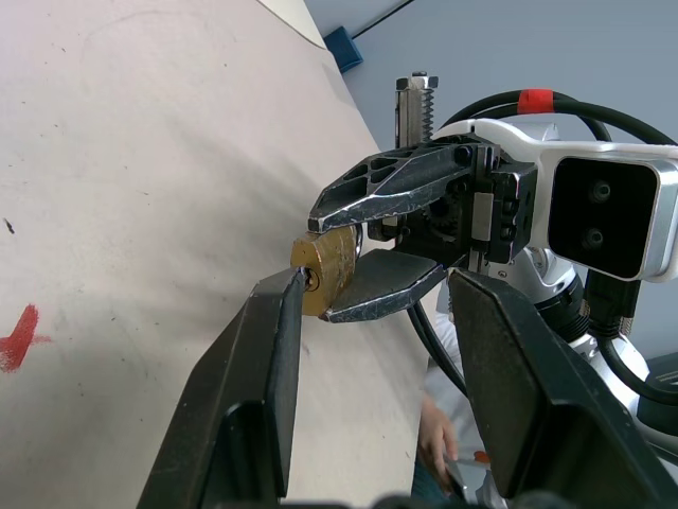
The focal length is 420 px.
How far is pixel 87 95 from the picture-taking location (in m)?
0.157

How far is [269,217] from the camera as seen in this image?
9.78 inches

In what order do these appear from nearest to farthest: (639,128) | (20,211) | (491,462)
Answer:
(491,462)
(20,211)
(639,128)

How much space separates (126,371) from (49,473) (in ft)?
0.109

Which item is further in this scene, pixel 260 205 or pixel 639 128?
pixel 260 205

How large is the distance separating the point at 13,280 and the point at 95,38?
12.3 cm

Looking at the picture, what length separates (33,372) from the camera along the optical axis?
103mm

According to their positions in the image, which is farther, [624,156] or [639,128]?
[639,128]

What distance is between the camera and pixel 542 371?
6.5 centimetres

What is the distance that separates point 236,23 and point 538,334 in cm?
36.2

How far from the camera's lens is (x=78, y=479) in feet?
0.336

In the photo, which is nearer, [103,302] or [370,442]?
[103,302]

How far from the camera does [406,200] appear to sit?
4.83 inches

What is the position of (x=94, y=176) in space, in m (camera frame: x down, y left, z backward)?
(-0.028, 0.086, -0.145)

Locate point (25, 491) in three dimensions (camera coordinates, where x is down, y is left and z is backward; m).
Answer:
(0.052, 0.070, -0.092)

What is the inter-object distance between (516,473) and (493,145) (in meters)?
0.113

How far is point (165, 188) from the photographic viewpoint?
0.574 feet

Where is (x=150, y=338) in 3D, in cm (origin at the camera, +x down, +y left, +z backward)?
(2.7, 6.3, -13.9)

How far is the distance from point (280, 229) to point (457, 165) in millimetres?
133

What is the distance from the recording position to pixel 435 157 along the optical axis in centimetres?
13.4

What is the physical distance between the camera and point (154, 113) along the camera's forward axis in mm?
190

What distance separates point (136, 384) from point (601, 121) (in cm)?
20.2

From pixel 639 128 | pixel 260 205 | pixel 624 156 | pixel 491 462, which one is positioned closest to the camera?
pixel 491 462
